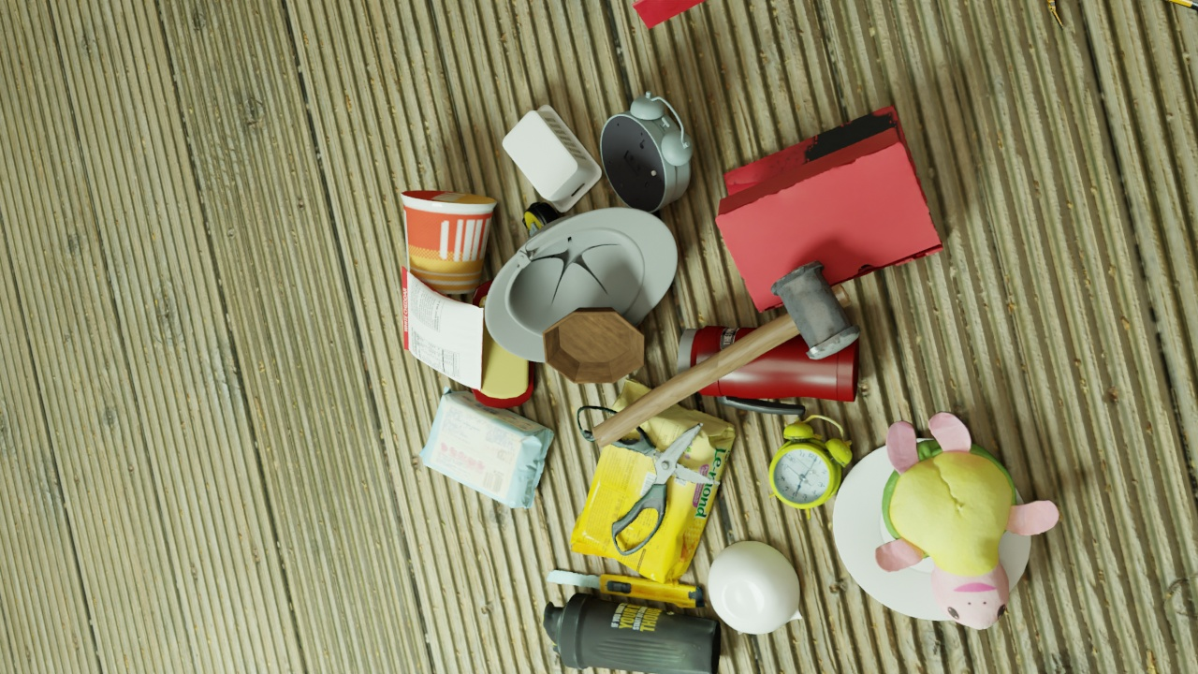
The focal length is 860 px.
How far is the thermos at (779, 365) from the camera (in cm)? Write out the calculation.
Edges: (677, 360), (857, 383)
True size across the line of sight ≈ 21.3 cm
Apparent size = √((857 - 677)² + (383 - 360)²) = 181 px
Depth = focal length × true size / apparent size = 860 × 21.3 / 181 = 101.2 cm
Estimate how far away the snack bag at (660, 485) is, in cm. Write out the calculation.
Edges: (682, 407), (625, 566)
True size across the line of sight ≈ 21.4 cm
Apparent size = √((682 - 625)² + (566 - 407)²) = 169 px
Depth = focal length × true size / apparent size = 860 × 21.4 / 169 = 108.9 cm
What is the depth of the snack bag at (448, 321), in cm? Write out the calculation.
Edges: (404, 268), (479, 389)
True size across the line of sight ≈ 18.5 cm
Apparent size = √((479 - 404)² + (389 - 268)²) = 142 px
Depth = focal length × true size / apparent size = 860 × 18.5 / 142 = 112.0 cm
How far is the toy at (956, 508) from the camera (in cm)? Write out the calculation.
Edges: (891, 424), (1044, 533)
True size across the line of sight ≈ 20.0 cm
Apparent size = √((1044 - 891)² + (533 - 424)²) = 188 px
Depth = focal length × true size / apparent size = 860 × 20.0 / 188 = 91.5 cm
